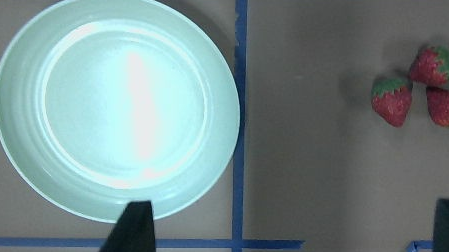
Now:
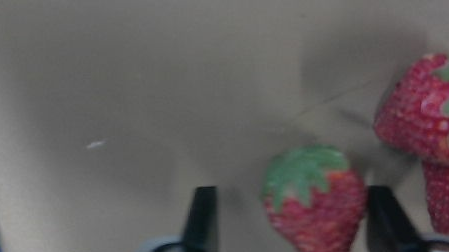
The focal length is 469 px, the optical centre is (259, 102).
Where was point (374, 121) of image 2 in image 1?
[408, 72]
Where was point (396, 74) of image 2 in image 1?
[417, 55]
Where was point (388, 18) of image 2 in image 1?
[415, 33]
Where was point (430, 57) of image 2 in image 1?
[429, 46]
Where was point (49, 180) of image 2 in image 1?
[278, 90]
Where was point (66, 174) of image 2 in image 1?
[285, 88]
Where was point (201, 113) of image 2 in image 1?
[343, 65]
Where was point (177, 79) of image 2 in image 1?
[337, 50]
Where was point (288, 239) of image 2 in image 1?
[377, 110]
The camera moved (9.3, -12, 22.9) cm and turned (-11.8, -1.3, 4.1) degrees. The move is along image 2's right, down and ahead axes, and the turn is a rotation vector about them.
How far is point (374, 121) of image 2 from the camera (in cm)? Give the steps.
Match in image 1: (408, 72)
Lens distortion: small
Corrected for the turn = (408, 72) rotated by (11.8, 1.3, -4.1) degrees = (420, -40)
Disparity in y = -40 - 121 = -161 px
Pixels from centre = -40 - 102 = -142 px
Depth = (focal length · move down - pixels from centre · move ahead) / disparity = (469 · (-12) - (-142) · 22.9) / (-161) = (-5628 - (-3251.8)) / (-161) = -2376.2 / (-161) = 14.8 cm
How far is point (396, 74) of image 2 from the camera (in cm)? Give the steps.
Match in image 1: (417, 55)
Lens distortion: small
Corrected for the turn = (417, 55) rotated by (11.8, 1.3, -4.1) degrees = (429, -59)
Disparity in y = -59 - 74 = -133 px
Pixels from centre = -59 - 102 = -161 px
Depth = (focal length · move down - pixels from centre · move ahead) / disparity = (469 · (-12) - (-161) · 22.9) / (-133) = (-5628 - (-3686.9)) / (-133) = -1941.1 / (-133) = 14.6 cm
